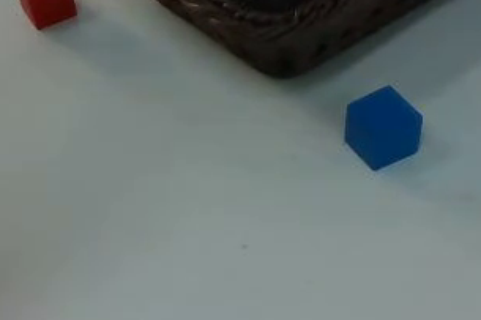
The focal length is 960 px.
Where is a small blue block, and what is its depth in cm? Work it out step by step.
Position in the image: (382, 120)
Edge pixels: (347, 144), (417, 112)
Apparent size = √((417 − 347)² + (144 − 112)²) = 77 px
True size ≈ 4.2 cm
Depth = focal length × true size / apparent size = 960 × 4.2 / 77 = 52.4 cm
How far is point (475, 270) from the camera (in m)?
0.474
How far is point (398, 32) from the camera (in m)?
0.596
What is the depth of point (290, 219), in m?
0.504
